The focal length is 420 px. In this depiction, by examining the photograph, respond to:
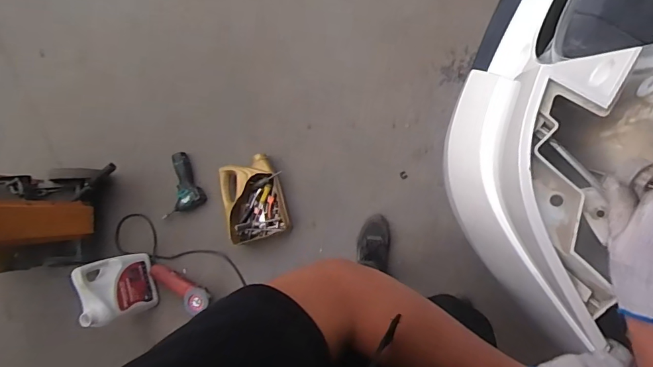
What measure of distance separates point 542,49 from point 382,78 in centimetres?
93.3

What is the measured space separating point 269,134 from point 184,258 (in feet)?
1.869

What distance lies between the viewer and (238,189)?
1.428m

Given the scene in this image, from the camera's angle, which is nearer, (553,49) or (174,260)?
(553,49)

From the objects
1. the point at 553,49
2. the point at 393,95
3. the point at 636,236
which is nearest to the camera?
the point at 636,236

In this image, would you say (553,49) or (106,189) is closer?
(553,49)

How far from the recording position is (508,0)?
0.754 metres

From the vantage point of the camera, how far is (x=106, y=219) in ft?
5.169

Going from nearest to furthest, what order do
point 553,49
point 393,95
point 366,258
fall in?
point 553,49, point 366,258, point 393,95

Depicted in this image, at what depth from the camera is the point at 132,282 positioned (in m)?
1.455

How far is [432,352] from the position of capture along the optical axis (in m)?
0.364

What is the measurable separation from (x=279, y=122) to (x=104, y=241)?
807 mm

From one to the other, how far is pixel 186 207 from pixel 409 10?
1.100m

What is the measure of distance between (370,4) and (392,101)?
397mm

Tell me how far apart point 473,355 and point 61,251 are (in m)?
1.571

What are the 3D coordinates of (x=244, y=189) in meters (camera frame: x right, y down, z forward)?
(-0.282, 0.022, 1.448)

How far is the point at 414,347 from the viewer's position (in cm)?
35.8

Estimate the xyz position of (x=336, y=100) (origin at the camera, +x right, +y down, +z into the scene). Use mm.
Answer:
(35, -303, 1534)

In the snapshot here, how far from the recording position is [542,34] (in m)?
0.671

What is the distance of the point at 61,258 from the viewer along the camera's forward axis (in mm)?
1604

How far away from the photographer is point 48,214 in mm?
1377

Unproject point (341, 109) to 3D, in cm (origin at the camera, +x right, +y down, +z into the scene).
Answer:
(5.4, -26.9, 153.1)

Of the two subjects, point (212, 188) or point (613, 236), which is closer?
point (613, 236)
